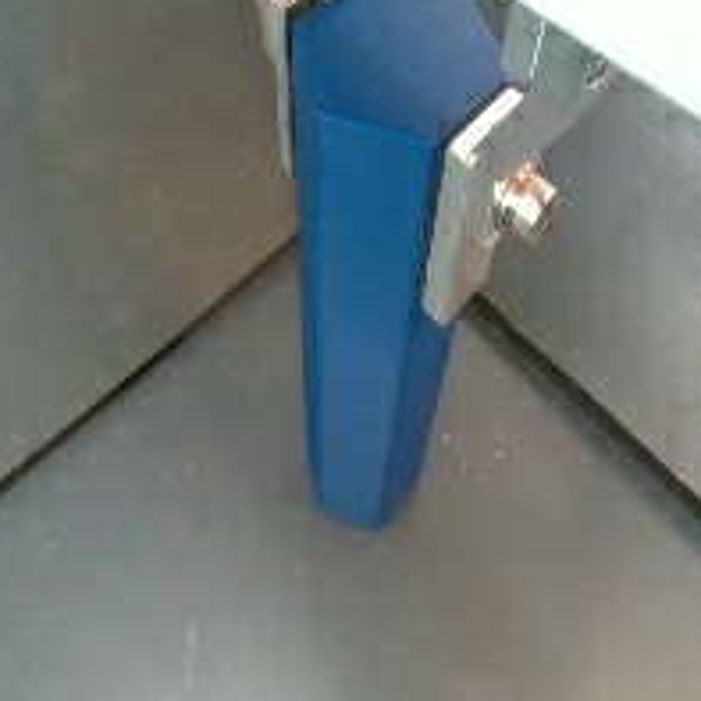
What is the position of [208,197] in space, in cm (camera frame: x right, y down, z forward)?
(-6.8, -5.5, 26.4)

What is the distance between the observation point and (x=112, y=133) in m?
0.24

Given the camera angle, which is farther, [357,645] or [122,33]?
[122,33]

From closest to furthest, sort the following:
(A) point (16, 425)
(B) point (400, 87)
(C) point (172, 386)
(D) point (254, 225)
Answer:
(B) point (400, 87) < (A) point (16, 425) < (C) point (172, 386) < (D) point (254, 225)

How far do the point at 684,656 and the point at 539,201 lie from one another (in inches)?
6.85

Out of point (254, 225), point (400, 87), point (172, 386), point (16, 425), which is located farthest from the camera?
point (254, 225)

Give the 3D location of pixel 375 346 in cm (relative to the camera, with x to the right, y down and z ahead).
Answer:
(0.7, -0.1, 16.0)

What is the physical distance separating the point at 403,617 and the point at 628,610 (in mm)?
88

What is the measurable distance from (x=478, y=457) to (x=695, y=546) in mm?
92

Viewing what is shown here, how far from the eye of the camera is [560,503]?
0.787 ft

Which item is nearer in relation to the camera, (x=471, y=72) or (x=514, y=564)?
(x=471, y=72)

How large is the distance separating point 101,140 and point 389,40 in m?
0.16

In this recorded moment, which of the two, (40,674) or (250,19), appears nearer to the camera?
(40,674)

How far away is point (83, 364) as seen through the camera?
0.24 meters

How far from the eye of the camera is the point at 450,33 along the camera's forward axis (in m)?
0.14

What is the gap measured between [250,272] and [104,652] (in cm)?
14.7

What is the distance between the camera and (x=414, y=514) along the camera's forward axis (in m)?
0.23

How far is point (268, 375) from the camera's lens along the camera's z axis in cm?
26.3

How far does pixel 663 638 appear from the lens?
217 mm

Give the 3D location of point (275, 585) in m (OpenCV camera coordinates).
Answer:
(-0.029, 0.069, 0.220)

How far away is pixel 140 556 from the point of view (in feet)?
0.73

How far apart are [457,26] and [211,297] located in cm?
16.4

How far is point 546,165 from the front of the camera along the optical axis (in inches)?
10.28
